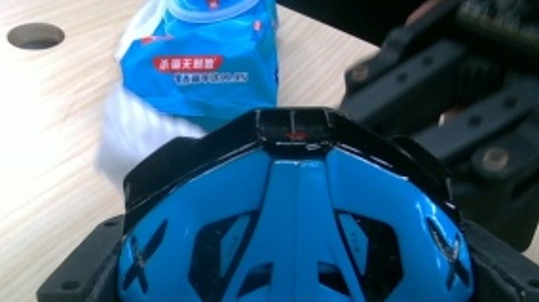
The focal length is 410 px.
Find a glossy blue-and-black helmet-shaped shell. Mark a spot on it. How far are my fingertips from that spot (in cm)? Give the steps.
Where the fingertips would meet: pixel (278, 238), depth ≈ 11.4 cm
Glossy blue-and-black helmet-shaped shell: pixel (295, 268), depth ≈ 6.8 cm
Forward = object depth - fingertip depth = 6.8 - 11.4 = -4.6 cm
Right of the fingertips ≈ -0.1 cm
Down from the fingertips ≈ 0.2 cm
Total distance = √(forward² + right² + down²) = √((-4.6)² + (-0.1)² + 0.2²) = 4.6 cm
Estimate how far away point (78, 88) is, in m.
0.341
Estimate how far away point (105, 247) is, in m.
0.082
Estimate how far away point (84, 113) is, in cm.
32.3
